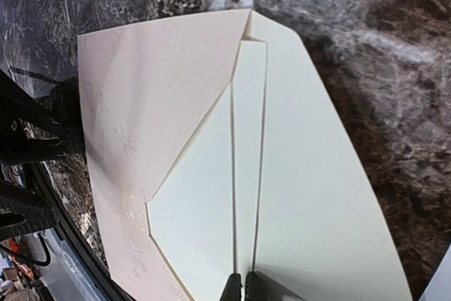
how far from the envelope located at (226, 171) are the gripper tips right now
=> 4.2 cm
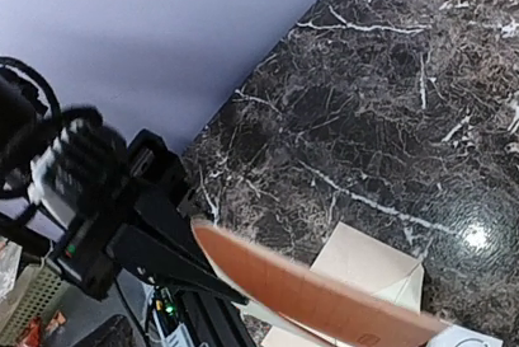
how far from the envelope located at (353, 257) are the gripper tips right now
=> 34.2 cm
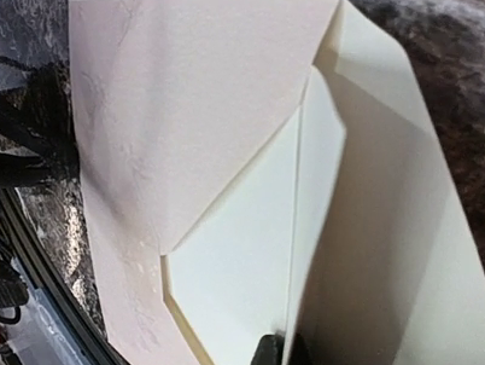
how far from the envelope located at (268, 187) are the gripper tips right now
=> 4.3 cm
